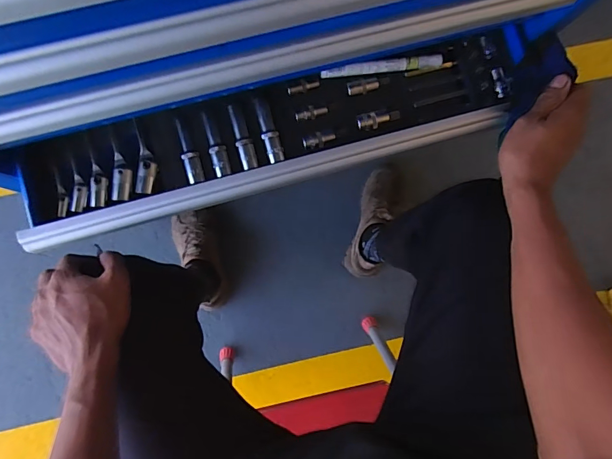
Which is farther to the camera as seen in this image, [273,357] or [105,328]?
[273,357]

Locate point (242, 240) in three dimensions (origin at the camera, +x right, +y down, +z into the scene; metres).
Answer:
(-0.160, 0.027, 1.031)

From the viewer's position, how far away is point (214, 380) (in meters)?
0.56

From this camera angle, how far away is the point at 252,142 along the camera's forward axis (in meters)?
0.48

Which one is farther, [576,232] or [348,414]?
[576,232]

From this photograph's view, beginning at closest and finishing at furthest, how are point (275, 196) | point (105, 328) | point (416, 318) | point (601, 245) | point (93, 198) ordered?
1. point (105, 328)
2. point (93, 198)
3. point (416, 318)
4. point (275, 196)
5. point (601, 245)

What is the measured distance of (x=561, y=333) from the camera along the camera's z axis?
350mm

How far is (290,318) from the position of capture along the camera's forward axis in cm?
106.1

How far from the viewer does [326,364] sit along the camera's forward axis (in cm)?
104.5

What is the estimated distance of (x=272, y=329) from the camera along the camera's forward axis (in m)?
1.05

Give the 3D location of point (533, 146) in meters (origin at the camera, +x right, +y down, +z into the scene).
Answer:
(0.238, -0.087, 0.434)

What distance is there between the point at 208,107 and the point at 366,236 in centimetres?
56.7

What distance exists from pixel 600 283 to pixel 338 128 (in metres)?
1.15

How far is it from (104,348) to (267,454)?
0.684 feet

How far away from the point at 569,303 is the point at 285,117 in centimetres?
34.1

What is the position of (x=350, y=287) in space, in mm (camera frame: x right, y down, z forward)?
(113, 148, 1066)

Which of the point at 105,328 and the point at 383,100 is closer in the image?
the point at 105,328

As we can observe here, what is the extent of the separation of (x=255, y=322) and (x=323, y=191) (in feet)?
1.23

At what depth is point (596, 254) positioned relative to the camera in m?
1.25

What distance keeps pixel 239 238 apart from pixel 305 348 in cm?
32.6

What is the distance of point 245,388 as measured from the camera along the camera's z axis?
98.4 centimetres

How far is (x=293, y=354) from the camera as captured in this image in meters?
1.05

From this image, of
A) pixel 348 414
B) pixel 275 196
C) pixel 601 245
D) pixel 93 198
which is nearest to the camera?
pixel 93 198
